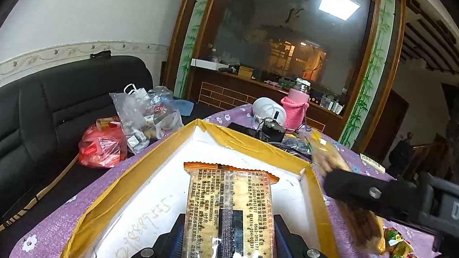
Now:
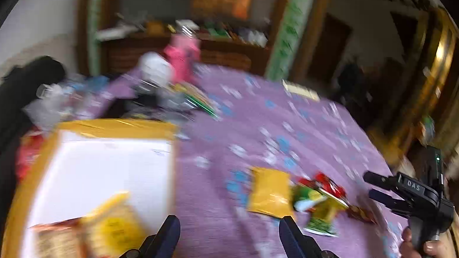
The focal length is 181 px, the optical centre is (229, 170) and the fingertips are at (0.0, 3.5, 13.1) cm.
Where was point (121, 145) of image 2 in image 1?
[255, 164]
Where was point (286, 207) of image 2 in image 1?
[384, 242]
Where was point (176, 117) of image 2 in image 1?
[300, 157]
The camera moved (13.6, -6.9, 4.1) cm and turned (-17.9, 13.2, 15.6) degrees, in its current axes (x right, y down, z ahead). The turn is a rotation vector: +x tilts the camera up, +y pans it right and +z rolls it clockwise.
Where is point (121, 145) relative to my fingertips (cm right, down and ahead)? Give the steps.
In image 1: (255, 164)
Lens distortion: too large to triangulate
Depth by eye ≈ 26.0 cm
Right of the camera ≈ -17.8 cm
Down from the camera ≈ -4.2 cm
From the fingertips = (right, down, depth) - fingertips = (-17.8, -4.2, 26.0) - (0.0, 3.5, 13.1) = (-17.8, -7.7, 12.9) cm
Between the fingers? no
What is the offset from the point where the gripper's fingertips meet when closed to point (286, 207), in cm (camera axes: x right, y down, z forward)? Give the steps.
In image 1: (384, 242)
Lens distortion: too large to triangulate
Depth by eye ≈ 22.6 cm
Right of the camera ≈ 7.5 cm
Down from the camera ≈ 4.8 cm
From the fingertips = (right, down, depth) - fingertips = (7.5, 4.8, 22.6) - (0.0, 3.5, 13.1) = (7.5, 1.3, 9.5) cm
Between the fingers? no
